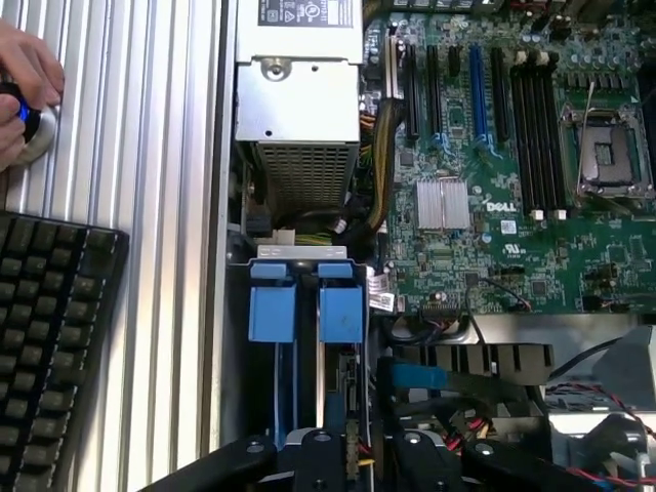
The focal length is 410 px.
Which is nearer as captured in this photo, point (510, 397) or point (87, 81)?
point (510, 397)

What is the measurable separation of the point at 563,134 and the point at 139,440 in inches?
17.92

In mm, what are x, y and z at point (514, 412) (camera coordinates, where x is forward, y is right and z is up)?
(246, 115, -99)

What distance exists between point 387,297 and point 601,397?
6.43 inches

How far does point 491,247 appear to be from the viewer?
0.344 metres

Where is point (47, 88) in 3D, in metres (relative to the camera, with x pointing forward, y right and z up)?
(0.357, -0.250, 0.145)

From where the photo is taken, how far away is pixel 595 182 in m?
0.355

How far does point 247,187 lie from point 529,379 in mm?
211

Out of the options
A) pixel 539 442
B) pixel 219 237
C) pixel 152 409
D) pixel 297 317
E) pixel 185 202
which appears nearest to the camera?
pixel 219 237

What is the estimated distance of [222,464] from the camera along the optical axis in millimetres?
93

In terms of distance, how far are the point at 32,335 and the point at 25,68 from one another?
21.7 centimetres

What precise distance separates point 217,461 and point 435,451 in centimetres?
5.2

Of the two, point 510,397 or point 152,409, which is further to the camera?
point 152,409

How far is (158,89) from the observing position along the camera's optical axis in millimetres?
383

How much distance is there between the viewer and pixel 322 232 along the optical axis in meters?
0.282

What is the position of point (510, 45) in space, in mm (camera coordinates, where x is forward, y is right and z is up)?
(378, 174, 194)

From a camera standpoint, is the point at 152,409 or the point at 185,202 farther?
the point at 185,202

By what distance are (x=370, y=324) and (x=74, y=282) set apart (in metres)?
0.239

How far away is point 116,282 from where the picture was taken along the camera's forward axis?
1.109 ft

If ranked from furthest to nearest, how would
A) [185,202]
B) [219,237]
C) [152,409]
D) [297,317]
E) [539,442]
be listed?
[185,202] → [152,409] → [539,442] → [297,317] → [219,237]

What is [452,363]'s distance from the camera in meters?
0.254

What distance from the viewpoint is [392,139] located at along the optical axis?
275mm

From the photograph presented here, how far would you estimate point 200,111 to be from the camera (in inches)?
15.00
